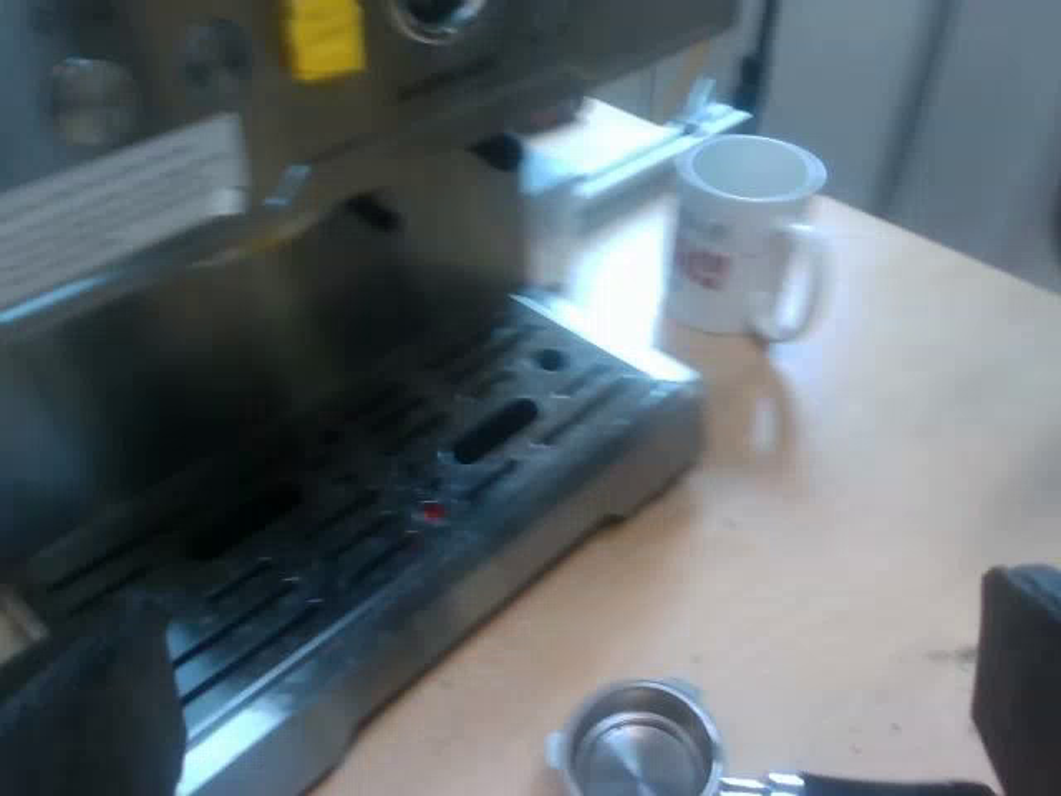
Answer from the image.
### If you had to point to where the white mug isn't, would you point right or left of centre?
left

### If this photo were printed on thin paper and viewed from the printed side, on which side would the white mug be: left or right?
right

